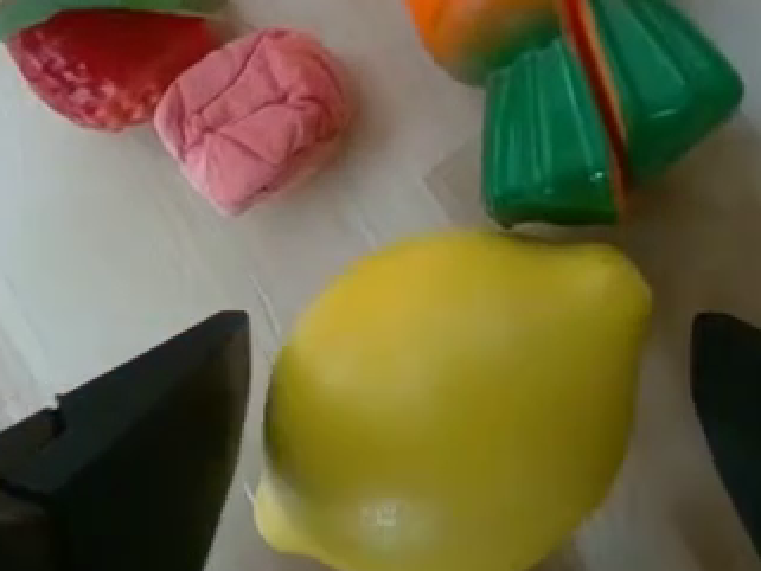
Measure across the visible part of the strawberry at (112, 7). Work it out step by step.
True size ≈ 3.4 cm
Edges: (0, 3), (213, 11)
Size in the image = √((213 − 0)² + (11 − 3)²) = 213 px
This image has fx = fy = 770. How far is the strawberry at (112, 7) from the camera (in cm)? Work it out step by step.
Depth = focal length × true size / size in the image = 770 × 3.4 / 213 = 12.3 cm
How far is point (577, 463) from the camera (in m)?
0.10
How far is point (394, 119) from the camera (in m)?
0.14
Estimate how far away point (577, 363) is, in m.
0.10
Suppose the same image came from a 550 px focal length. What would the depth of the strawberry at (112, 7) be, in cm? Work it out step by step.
Depth = focal length × true size / size in the image = 550 × 3.4 / 213 = 8.8 cm
